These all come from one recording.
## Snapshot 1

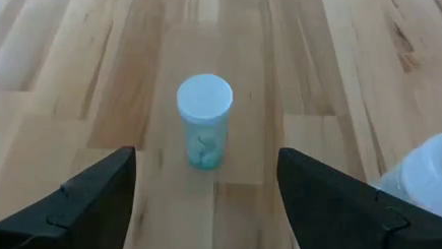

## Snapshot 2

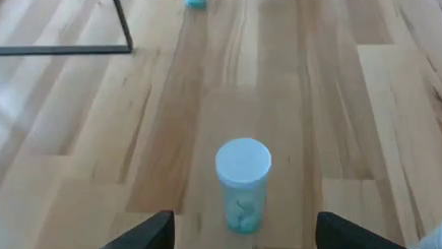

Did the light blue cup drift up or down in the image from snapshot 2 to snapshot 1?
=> up
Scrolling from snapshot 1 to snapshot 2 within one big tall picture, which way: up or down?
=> up
